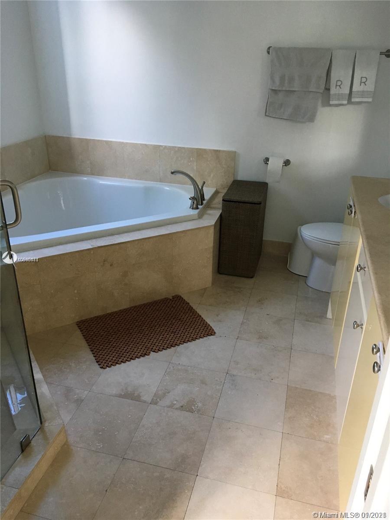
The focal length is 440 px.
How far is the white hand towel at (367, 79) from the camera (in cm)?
283.0
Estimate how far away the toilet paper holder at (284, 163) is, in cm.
320.5
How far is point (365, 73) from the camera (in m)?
2.808
